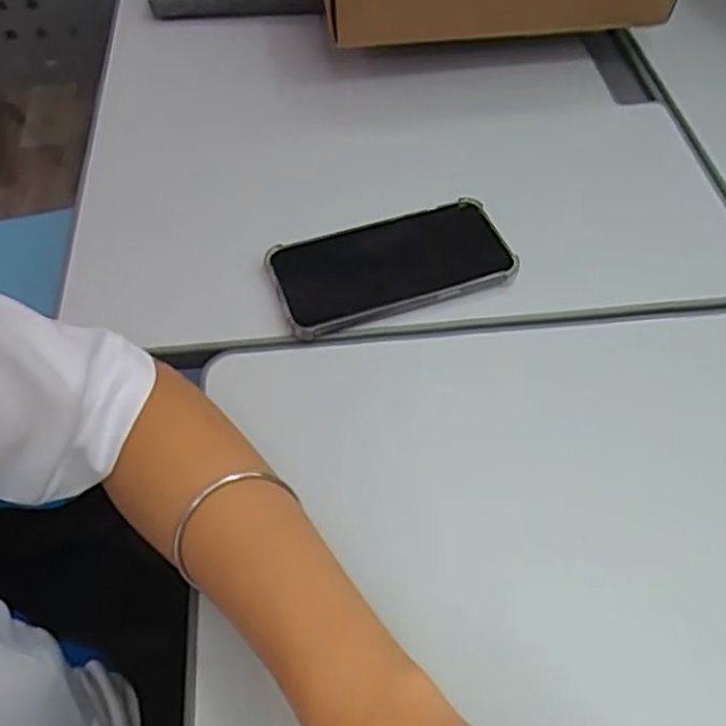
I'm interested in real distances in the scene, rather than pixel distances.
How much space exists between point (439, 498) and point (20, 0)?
3.269ft

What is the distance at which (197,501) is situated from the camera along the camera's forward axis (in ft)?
1.095

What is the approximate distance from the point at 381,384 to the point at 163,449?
0.181 metres

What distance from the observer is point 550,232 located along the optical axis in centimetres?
69.5

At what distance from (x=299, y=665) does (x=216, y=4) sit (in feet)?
2.041

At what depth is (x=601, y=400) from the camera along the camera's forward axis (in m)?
0.503

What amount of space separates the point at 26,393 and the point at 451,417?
0.295m

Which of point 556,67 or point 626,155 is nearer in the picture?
point 626,155

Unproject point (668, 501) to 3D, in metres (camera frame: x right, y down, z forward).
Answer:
(0.230, 0.104, 0.526)

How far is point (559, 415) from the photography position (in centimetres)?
51.3

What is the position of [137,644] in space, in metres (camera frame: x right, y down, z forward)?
(-0.210, 0.262, 0.667)

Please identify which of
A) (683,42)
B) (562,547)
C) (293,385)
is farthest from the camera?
(683,42)

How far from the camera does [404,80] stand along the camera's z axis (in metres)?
0.658

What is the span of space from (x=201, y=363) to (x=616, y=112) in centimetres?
40.5

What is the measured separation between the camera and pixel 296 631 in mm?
284

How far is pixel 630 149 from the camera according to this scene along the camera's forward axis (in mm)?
597

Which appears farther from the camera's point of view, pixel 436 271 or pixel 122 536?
pixel 122 536

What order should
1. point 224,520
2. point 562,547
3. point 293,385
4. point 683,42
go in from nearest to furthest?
point 224,520, point 293,385, point 562,547, point 683,42

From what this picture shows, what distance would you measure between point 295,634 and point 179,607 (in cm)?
43.3

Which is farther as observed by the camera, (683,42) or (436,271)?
(683,42)

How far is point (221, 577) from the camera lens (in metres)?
0.317

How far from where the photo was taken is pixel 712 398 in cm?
48.9

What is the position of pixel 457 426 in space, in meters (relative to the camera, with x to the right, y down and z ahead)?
(0.070, 0.046, 0.519)
